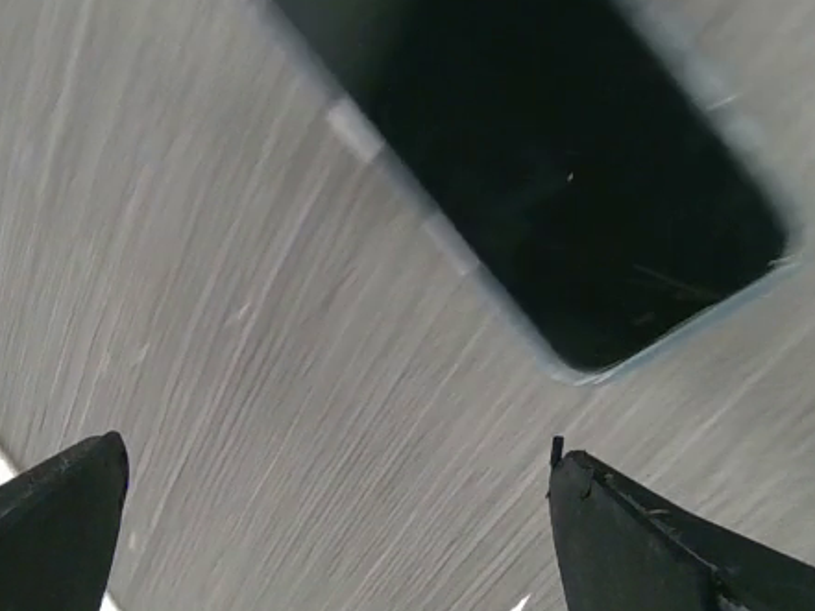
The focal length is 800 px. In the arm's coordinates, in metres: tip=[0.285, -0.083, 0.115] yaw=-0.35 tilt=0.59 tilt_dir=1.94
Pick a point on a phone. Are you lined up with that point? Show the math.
Phone: pixel (461, 28)
Spot straight below the gripper: (483, 289)
Error right in the image ≈ -0.008 m
Error up in the image ≈ 0.072 m
Image right, in the arm's axes = (cos(yaw), sin(yaw)) = (cos(-0.35), sin(-0.35)) = (0.939, -0.343)
Image up, in the arm's axes = (-sin(yaw), cos(yaw)) = (0.343, 0.939)
Move = error right · image right + error up · image up = -0.008 · (0.939, -0.343) + 0.072 · (0.343, 0.939) = (0.017, 0.070) m
New position = tip + move = (0.285, -0.083) + (0.017, 0.070) = (0.302, -0.013) m
Length of the move = √(0.017² + 0.070²) = 0.072 m
Lined up (within 0.02 m)? 0.072 ≥ 0.02, so no
